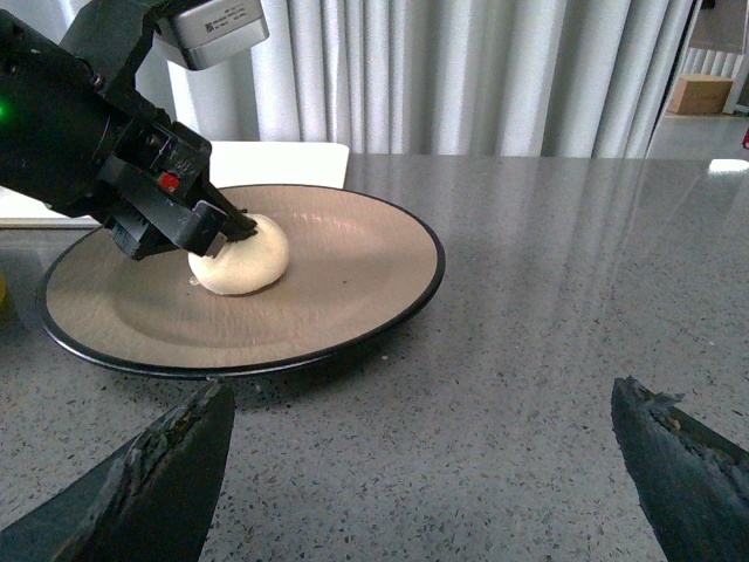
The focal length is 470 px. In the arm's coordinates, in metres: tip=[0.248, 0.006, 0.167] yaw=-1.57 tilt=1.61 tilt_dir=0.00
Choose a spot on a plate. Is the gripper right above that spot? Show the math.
Plate: pixel (365, 269)
Spot straight below the gripper: below the picture
Gap right in the picture ≈ -0.016 m
Gap up in the picture ≈ 0.197 m
Picture right, in the arm's axes = (cos(yaw), sin(yaw)) = (cos(-1.57), sin(-1.57)) = (0.001, -1.000)
Picture up, in the arm's axes = (-sin(yaw), cos(yaw)) = (1.000, 0.001)
Move = gap right × picture right + gap up × picture up = -0.016 × (0.001, -1.000) + 0.197 × (1.000, 0.001) = (0.197, 0.016) m
Target = tip + move = (0.248, 0.006) + (0.197, 0.016) = (0.445, 0.022) m
Distance to move = √(0.197² + 0.016²) = 0.198 m
Lined up (within 0.02 m)? 0.198 ≥ 0.02, so no
